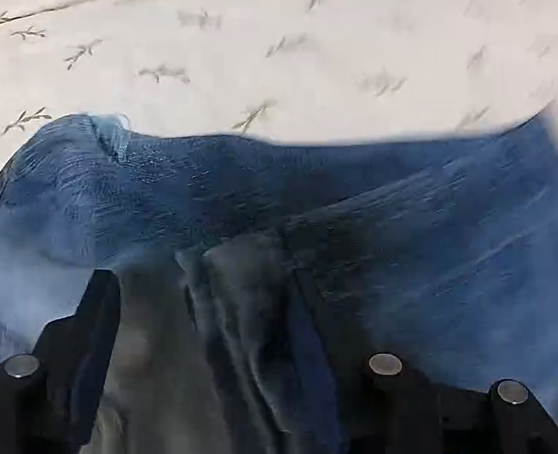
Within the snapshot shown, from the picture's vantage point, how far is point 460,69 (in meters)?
0.221

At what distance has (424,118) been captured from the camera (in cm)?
20.3

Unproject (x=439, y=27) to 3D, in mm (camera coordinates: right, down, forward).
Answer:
(101, -114, 237)

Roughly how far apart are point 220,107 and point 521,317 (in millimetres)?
158

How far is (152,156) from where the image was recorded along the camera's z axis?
14.2 centimetres

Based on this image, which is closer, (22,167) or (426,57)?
(22,167)

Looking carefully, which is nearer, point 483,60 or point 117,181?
point 117,181

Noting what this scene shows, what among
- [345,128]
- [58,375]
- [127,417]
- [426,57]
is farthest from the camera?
[426,57]

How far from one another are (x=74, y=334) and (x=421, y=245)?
4.46 inches

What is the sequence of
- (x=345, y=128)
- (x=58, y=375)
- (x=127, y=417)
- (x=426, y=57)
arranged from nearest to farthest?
(x=58, y=375) → (x=127, y=417) → (x=345, y=128) → (x=426, y=57)

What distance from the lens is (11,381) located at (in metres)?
0.069

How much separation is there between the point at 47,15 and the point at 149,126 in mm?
123

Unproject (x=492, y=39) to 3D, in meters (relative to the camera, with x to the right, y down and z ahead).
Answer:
(0.137, -0.108, 0.236)

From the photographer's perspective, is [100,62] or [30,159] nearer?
[30,159]

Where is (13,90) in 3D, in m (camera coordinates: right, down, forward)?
(-0.137, -0.069, 0.194)

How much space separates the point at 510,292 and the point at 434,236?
0.043m

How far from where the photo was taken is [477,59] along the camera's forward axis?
8.92 inches

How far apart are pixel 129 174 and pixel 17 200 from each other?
0.138 ft

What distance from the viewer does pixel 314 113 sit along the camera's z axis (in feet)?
0.652

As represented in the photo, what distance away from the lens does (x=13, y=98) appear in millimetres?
191

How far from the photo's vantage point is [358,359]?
8.5cm

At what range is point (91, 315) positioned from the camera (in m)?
0.097

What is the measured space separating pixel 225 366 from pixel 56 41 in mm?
199
